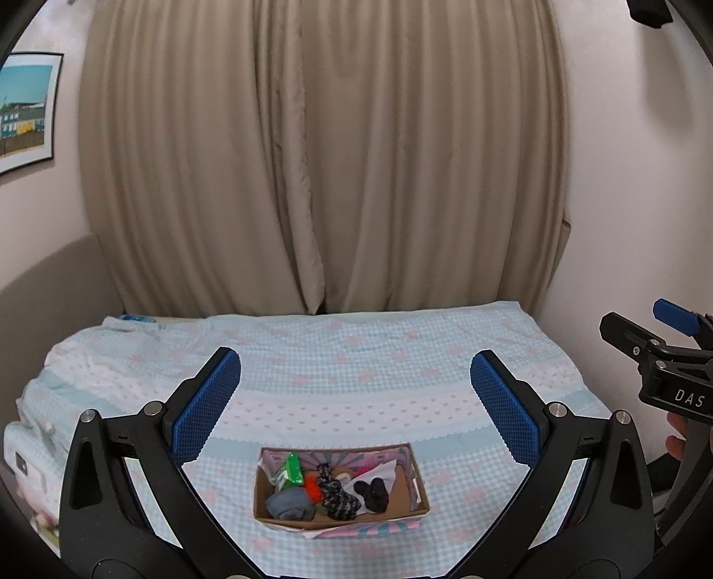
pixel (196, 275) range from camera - 1013 mm
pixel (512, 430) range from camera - 70 mm
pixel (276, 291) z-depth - 1040 mm
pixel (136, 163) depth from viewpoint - 785 mm
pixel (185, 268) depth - 988 mm
